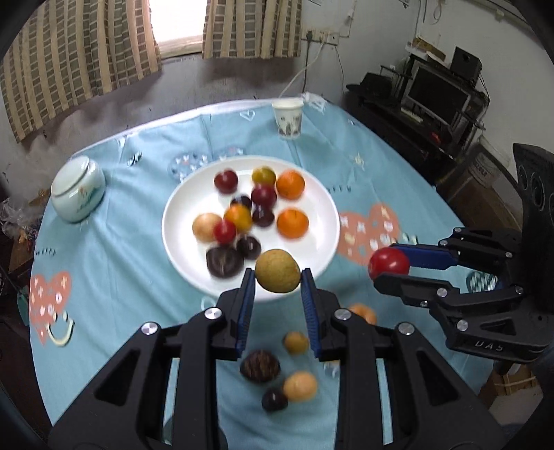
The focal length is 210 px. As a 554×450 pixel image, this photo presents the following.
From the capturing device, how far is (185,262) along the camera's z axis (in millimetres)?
248

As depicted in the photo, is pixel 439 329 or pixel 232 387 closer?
pixel 232 387

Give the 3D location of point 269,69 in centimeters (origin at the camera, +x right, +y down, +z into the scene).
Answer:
(-3.9, -78.7, 91.2)

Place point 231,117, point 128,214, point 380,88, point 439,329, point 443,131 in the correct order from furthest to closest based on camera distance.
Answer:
point 380,88 → point 443,131 → point 231,117 → point 128,214 → point 439,329

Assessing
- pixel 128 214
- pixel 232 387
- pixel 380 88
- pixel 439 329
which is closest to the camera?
pixel 232 387

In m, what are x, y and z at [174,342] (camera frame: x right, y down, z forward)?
(-0.040, 0.048, 0.066)

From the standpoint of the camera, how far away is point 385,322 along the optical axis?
241mm

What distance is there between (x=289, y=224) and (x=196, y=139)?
0.323 metres

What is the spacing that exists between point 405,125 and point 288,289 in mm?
1151

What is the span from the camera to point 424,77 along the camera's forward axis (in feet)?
2.997

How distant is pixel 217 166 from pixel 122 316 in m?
0.284

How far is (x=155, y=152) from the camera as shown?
0.409 metres

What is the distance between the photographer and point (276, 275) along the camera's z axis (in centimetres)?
11.4

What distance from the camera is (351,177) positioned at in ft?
1.312

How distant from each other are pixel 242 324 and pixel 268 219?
22.4 centimetres

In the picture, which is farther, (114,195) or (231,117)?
(231,117)

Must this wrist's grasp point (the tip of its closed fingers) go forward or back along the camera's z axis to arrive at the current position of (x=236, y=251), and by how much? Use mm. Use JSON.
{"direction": "forward", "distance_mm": 129}

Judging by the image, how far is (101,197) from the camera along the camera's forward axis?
1.047 ft

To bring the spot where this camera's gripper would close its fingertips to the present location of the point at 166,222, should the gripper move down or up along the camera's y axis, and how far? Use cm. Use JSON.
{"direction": "up", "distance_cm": 3.1}

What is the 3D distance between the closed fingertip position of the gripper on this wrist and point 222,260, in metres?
0.135

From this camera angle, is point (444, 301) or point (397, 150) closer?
point (444, 301)

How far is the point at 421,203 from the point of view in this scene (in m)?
0.376

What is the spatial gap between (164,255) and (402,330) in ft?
0.966

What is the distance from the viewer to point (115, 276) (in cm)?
23.9

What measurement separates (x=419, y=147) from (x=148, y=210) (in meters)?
1.119

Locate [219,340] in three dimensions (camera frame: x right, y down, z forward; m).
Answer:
(-0.021, 0.045, 0.068)

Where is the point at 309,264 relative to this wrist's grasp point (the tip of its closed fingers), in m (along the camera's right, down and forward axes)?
(0.043, 0.025, 0.144)
